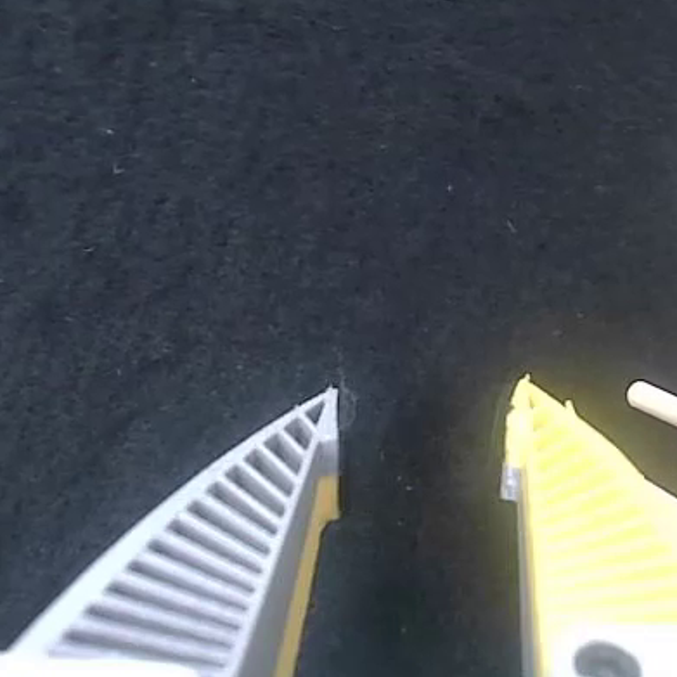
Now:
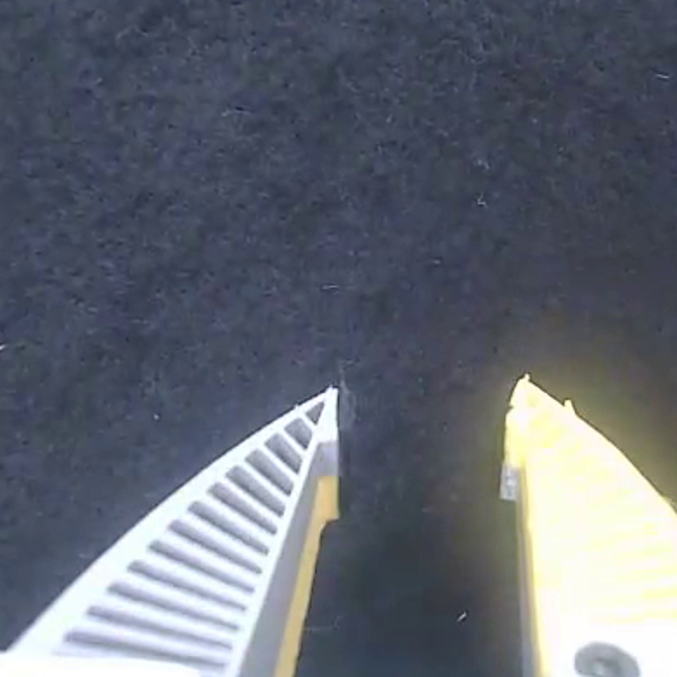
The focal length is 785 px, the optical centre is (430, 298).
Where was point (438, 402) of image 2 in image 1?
[149, 380]
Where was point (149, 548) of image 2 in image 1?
on the gripper
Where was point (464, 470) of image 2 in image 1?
[199, 432]
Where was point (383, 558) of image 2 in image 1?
hidden
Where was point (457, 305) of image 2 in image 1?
[138, 278]
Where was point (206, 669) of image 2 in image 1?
on the gripper
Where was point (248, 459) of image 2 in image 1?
on the gripper
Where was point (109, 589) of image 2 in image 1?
on the gripper
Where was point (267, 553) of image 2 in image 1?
on the gripper
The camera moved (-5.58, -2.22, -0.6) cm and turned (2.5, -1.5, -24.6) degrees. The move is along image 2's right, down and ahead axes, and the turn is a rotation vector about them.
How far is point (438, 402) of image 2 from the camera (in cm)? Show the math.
In image 1: (149, 380)
Lens distortion: small
Without the rotation = (149, 380) rotated by (-2.5, 1.5, 24.6) degrees = (155, 293)
Disparity in x = 155 - 438 = -283 px
Pixels from centre = 155 - 430 = -275 px
Depth = (focal length * move right - pixels from centre * move ahead) / disparity = (785 * (-5.58) - (-275) * (-0.6)) / (-283) = (-4380.3 - 165) / (-283) = -4545.3 / (-283) = 16.1 cm
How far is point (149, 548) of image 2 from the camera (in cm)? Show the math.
In image 1: it moves with the camera, so can't triangulate
Depth ~ 9.2 cm
